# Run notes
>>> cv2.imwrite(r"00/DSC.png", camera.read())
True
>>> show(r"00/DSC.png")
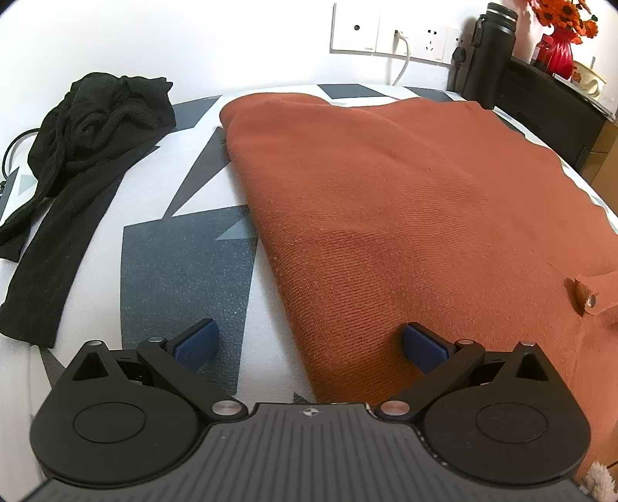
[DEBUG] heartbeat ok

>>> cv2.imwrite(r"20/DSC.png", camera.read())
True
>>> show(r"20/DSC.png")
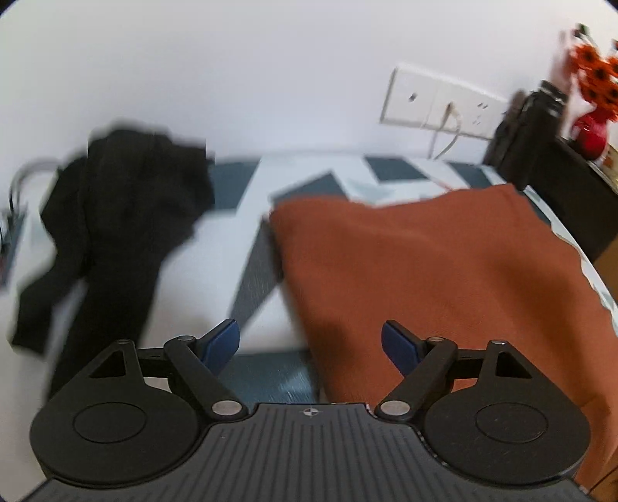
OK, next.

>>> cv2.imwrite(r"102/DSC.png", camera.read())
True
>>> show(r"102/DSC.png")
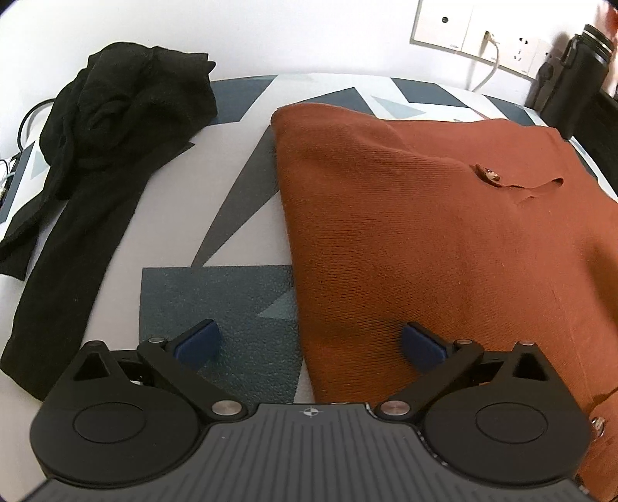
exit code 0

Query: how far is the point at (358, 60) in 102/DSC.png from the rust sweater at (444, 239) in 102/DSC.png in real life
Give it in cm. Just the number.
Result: 31.0
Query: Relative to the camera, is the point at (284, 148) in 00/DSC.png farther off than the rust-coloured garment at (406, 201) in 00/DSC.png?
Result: yes
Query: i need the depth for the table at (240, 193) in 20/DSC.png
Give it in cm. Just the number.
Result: 34.2
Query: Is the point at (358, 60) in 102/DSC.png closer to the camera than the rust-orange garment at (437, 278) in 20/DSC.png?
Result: no
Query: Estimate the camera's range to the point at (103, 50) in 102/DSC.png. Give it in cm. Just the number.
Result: 17.0
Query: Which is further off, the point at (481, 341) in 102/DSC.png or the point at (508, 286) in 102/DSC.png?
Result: point at (508, 286) in 102/DSC.png
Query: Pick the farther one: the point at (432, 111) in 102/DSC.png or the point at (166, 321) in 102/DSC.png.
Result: point at (432, 111) in 102/DSC.png
